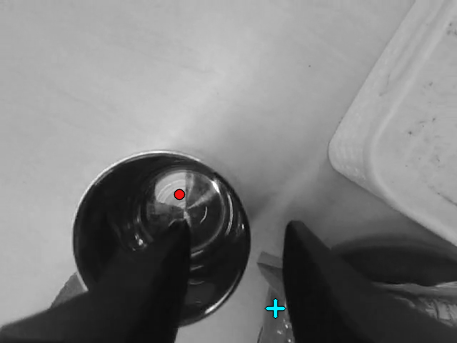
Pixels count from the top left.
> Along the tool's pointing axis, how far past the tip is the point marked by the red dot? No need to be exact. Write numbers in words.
seventy-four millimetres
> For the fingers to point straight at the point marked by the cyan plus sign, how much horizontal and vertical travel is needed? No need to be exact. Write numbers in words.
right twenty-three millimetres, then down sixty-three millimetres
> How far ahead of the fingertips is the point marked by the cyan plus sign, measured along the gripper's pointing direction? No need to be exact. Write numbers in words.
forty-three millimetres
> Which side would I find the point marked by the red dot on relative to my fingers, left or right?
left
